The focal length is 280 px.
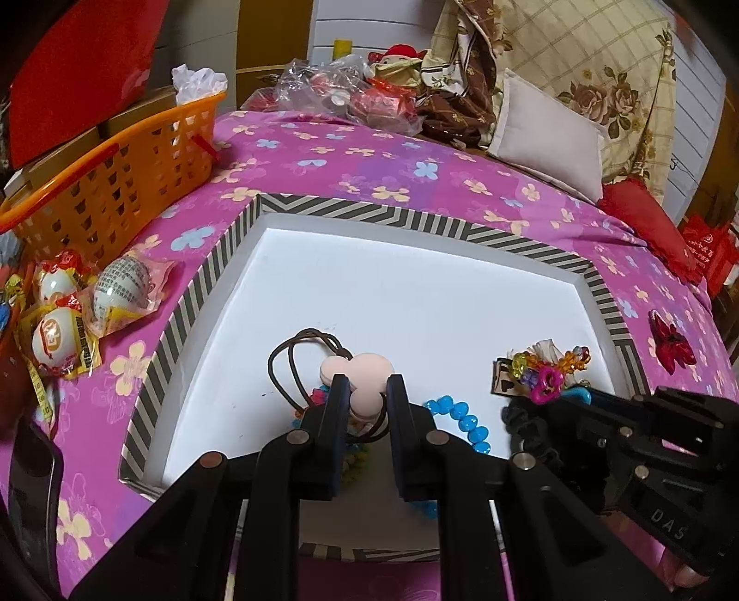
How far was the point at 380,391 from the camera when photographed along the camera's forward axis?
128 mm

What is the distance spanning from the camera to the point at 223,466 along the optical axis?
6.2 cm

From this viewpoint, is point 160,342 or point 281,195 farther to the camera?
point 281,195

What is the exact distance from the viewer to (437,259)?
23.4 cm

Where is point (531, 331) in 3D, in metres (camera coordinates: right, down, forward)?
(0.128, 0.016, 0.199)

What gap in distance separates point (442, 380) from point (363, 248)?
0.403 ft

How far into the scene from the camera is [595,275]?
21.7 cm

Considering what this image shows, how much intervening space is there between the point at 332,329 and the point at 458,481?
0.13 metres

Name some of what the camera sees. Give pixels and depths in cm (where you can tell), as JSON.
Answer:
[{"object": "pink-charm hair tie", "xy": [358, 377]}, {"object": "striped tray", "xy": [415, 222], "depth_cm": 22.3}]

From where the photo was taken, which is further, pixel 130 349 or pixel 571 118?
pixel 571 118

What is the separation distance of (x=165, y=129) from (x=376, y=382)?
0.31m

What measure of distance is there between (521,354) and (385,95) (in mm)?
734

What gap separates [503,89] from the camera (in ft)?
2.02

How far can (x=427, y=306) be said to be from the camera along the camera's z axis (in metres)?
0.20

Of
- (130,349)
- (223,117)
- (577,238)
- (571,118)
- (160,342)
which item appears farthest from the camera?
(571,118)

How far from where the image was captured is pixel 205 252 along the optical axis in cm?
21.4

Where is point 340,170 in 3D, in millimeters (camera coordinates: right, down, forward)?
(-40, -186, 343)

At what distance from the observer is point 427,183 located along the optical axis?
0.35 meters
